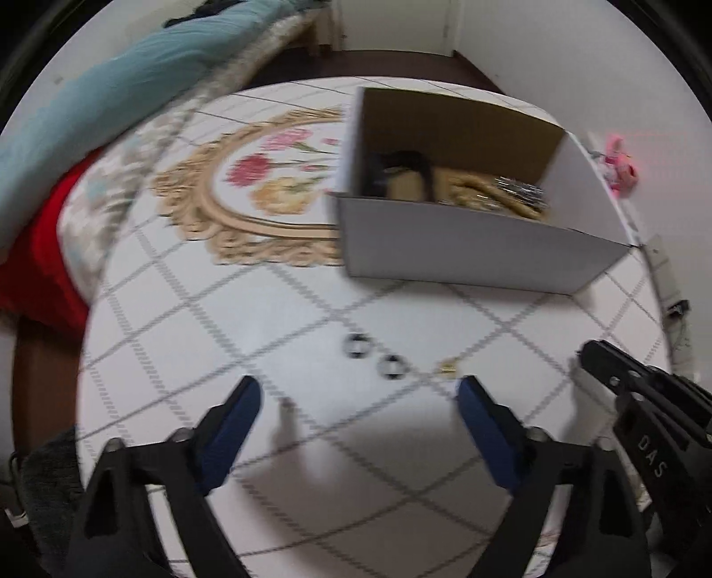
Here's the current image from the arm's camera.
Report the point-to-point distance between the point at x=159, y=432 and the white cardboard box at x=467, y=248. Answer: 220 millimeters
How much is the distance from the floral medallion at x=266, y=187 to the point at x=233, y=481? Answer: 216 millimeters
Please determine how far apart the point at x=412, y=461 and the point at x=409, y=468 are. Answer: 4 millimeters
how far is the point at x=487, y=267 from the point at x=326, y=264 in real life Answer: 99 millimeters
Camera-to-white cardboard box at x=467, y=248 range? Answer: 129 millimeters
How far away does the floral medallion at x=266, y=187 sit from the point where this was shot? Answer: 204 millimeters
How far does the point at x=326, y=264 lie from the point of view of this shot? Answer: 174 millimeters
